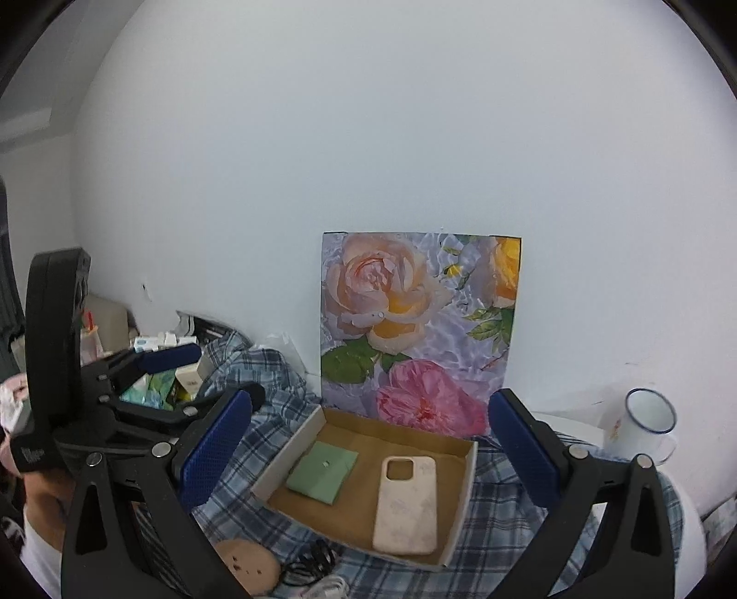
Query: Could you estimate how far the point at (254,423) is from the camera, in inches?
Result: 15.7in from the camera.
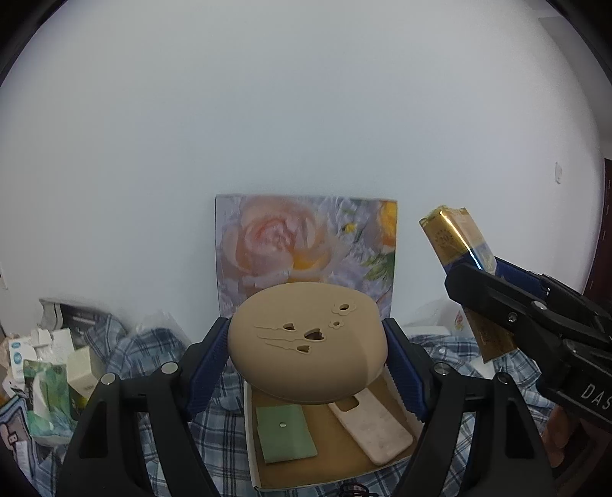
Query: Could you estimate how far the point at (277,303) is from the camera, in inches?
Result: 4.5in from the camera.
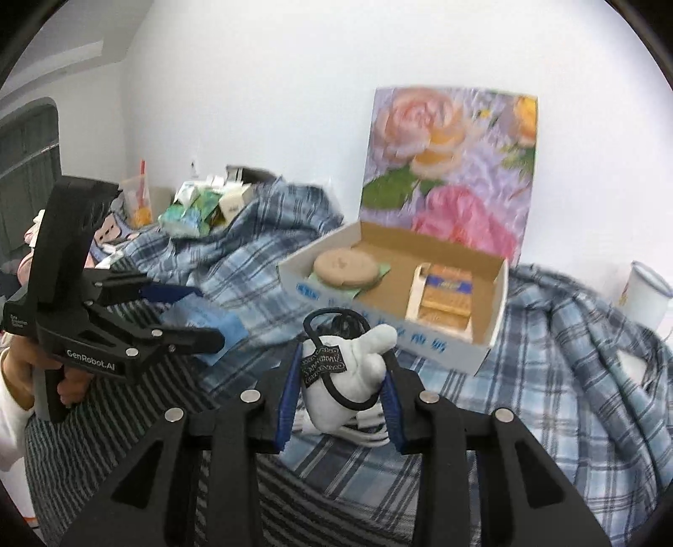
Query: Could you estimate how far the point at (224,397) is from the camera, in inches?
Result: 7.0in from the camera.
